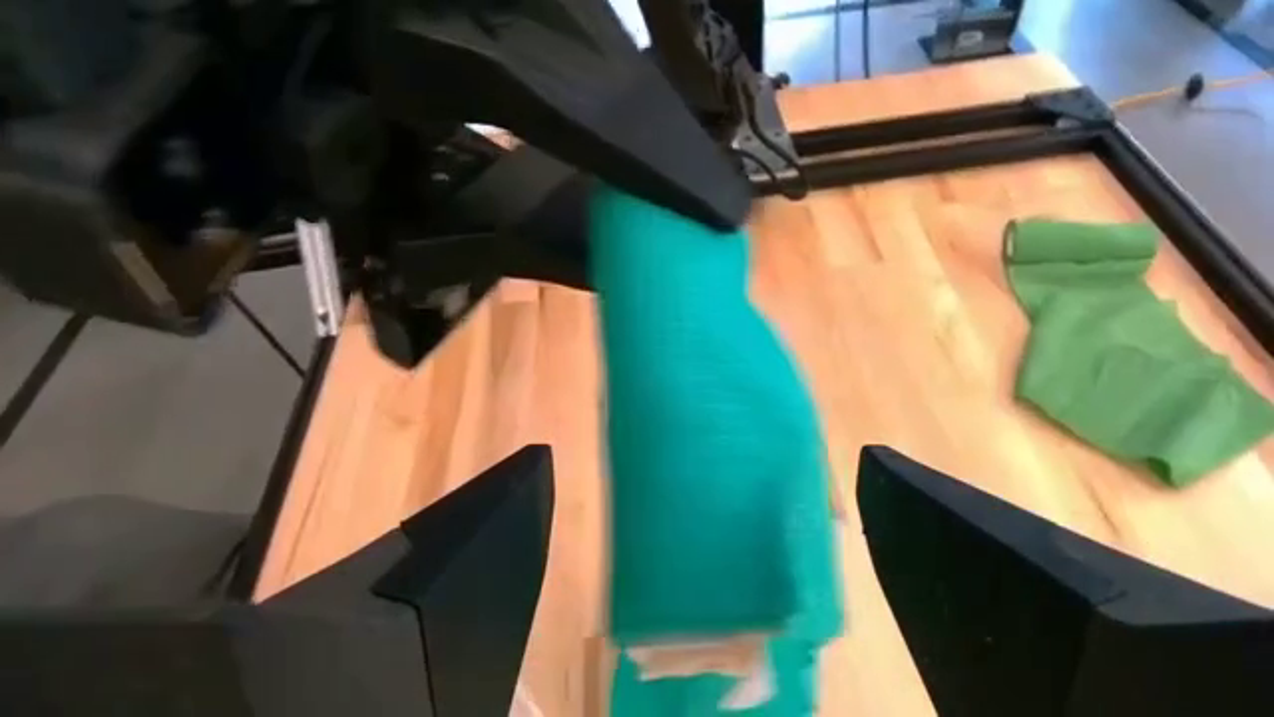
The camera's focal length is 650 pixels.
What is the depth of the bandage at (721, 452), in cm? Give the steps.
Actual size ≈ 3.5 cm
Endpoints: (607, 457), (825, 448)
Apparent size = sqrt((825 - 607)^2 + (457 - 448)^2) = 218 px
Depth = focal length * actual size / apparent size = 650 * 3.5 / 218 = 10.4 cm
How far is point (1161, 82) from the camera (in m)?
1.91
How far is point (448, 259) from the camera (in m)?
0.15
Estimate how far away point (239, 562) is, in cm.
45.1
